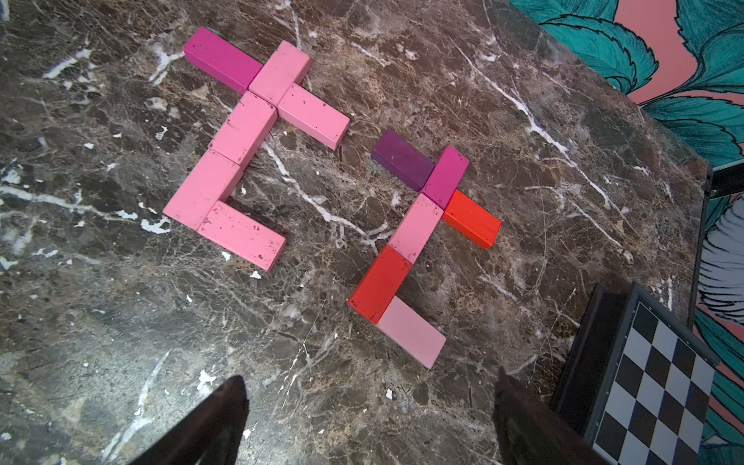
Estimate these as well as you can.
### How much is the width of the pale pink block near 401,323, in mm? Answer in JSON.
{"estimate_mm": 30}

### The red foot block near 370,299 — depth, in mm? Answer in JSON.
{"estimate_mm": 226}

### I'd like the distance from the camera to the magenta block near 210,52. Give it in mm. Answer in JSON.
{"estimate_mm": 230}

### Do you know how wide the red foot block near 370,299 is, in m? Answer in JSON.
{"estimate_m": 0.030}

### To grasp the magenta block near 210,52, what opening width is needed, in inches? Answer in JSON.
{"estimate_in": 1.3}

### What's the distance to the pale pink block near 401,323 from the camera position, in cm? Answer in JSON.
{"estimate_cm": 22.9}

